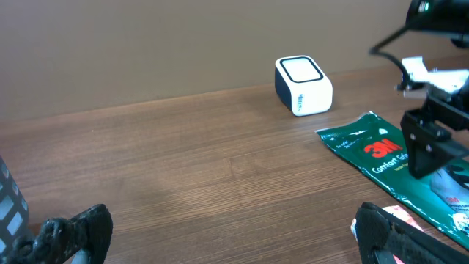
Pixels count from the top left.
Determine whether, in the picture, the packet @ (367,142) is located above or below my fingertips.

Above.

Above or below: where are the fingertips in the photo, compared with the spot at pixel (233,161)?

Below.

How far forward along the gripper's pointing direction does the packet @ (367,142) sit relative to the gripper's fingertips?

260 mm.

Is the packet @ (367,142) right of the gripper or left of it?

Right.

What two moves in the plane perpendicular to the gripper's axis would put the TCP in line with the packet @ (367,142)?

Right 209 mm, then down 107 mm.

